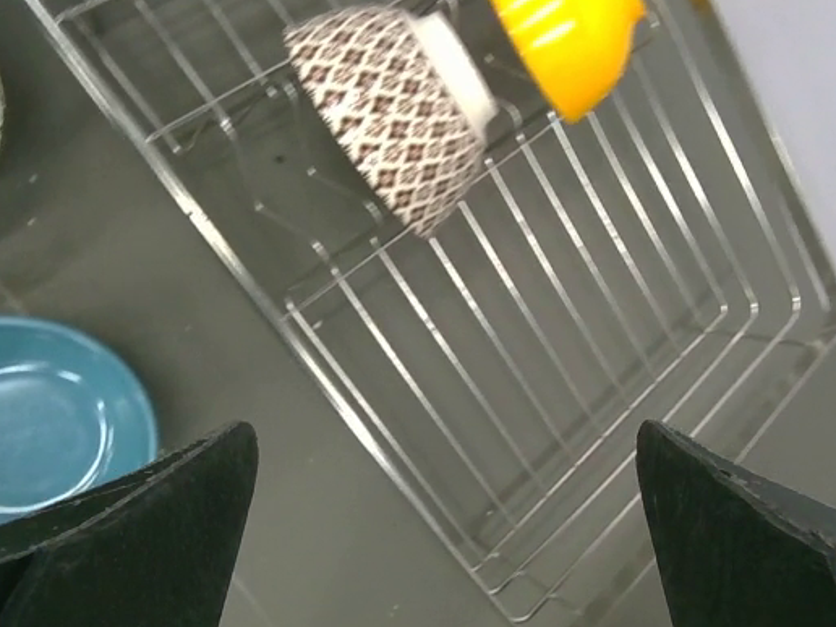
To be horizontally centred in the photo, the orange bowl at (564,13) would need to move left.
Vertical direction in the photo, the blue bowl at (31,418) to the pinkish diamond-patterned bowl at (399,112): up.
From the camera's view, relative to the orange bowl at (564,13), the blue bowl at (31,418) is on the left.
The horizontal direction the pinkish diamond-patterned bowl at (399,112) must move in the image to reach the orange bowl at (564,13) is right.
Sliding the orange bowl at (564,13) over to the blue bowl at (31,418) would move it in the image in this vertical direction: down.
